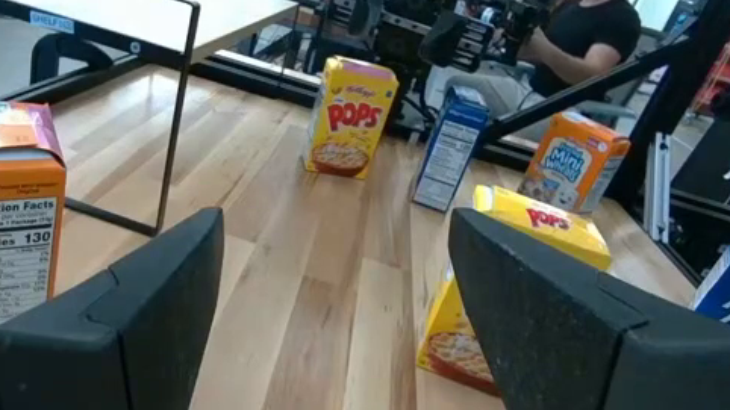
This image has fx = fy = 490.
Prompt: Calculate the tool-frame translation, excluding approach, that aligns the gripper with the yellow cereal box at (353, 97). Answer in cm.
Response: Right: 4.7 centimeters; down: 7.4 centimeters

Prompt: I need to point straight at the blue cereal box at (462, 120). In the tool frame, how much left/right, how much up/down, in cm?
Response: Right: 15.5 centimeters; down: 8.9 centimeters

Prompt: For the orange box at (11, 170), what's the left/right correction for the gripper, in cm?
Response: Left: 12.9 centimeters

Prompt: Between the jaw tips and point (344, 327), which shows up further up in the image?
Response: The jaw tips

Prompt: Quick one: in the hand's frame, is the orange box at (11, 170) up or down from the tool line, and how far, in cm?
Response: Down: 2.2 centimeters

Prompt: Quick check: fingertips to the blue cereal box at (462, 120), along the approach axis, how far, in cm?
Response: Approximately 38.0 centimeters

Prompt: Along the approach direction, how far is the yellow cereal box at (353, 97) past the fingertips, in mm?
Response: Approximately 412 millimeters

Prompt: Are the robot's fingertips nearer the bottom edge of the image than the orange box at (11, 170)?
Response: Yes

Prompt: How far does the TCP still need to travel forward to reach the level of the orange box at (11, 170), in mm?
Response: Approximately 88 millimeters

